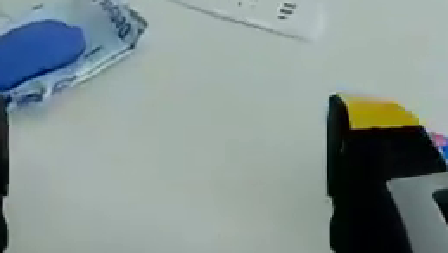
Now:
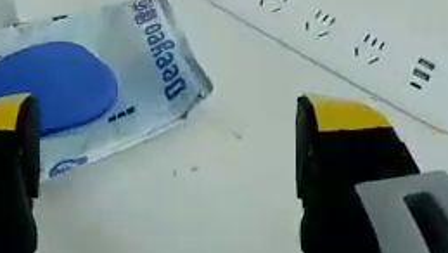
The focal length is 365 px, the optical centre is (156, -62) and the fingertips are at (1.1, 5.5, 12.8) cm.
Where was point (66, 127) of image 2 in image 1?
[55, 68]
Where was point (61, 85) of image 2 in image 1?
[45, 46]
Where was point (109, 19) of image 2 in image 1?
[72, 3]
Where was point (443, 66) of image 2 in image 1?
[304, 7]
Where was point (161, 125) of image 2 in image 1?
[119, 53]
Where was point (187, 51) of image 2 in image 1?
[129, 9]
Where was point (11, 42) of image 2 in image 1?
[4, 26]
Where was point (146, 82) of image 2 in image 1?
[105, 31]
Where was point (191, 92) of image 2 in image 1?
[135, 30]
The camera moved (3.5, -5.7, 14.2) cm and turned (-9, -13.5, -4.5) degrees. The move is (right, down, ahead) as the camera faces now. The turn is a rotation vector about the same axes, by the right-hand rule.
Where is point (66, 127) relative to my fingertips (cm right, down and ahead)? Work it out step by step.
Same point in image 1: (55, 68)
Lens distortion: too large to triangulate
Depth ~ 20.1 cm
Right of the camera ~ -5.6 cm
Down from the camera ~ 11.7 cm
From the fingertips = (right, down, depth) - fingertips = (-5.6, 11.7, 20.1) - (1.1, 5.5, 12.8) = (-6.7, 6.2, 7.3) cm
Would the fingertips close on that exact spot? no
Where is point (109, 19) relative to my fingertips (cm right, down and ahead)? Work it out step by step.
Same point in image 1: (72, 3)
Lens distortion: small
Corrected for the turn = (72, 3) rotated by (9, 13.5, 4.5) degrees = (158, -59)
Disparity in y = -59 - 19 = -78 px
Pixels from centre = -59 - (-62) = 3 px
Depth = (focal length * move down - pixels from centre * move ahead) / disparity = (365 * (-5.7) - 3 * 14.2) / (-78) = (-2080.5 - 42.6) / (-78) = -2123.1 / (-78) = 27.2 cm
Right of the camera ~ -3.6 cm
Down from the camera ~ 6.2 cm
From the fingertips = (right, down, depth) - fingertips = (-3.6, 6.2, 27.2) - (1.1, 5.5, 12.8) = (-4.7, 0.7, 14.4) cm
Would the fingertips close on that exact spot? no
